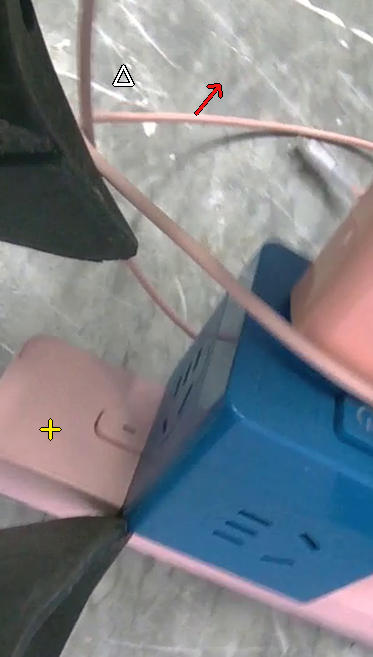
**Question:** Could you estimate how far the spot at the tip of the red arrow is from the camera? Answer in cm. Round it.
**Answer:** 24 cm

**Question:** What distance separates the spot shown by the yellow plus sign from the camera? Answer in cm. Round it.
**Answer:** 15 cm

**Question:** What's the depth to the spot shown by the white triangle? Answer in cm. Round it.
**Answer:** 24 cm

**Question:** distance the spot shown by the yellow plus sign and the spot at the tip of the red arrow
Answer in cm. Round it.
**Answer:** 17 cm

